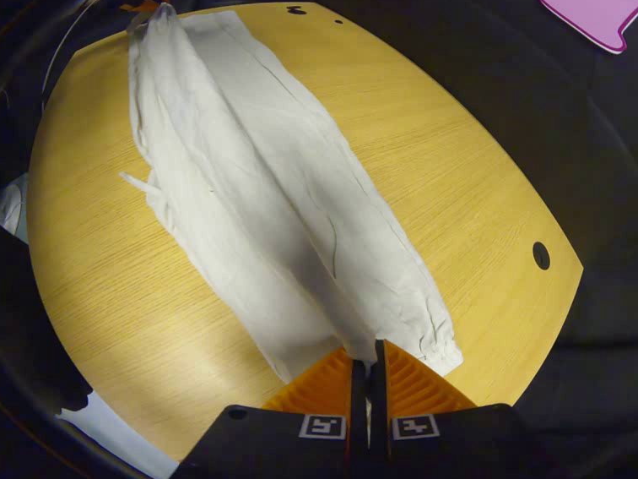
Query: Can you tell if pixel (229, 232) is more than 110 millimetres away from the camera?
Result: Yep
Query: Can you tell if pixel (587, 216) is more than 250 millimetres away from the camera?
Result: Yep
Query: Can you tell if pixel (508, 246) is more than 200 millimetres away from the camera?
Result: Yep
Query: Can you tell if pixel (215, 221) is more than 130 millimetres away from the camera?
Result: Yep
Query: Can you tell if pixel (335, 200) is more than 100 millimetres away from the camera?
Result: Yep
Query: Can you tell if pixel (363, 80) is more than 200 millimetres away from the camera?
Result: Yep
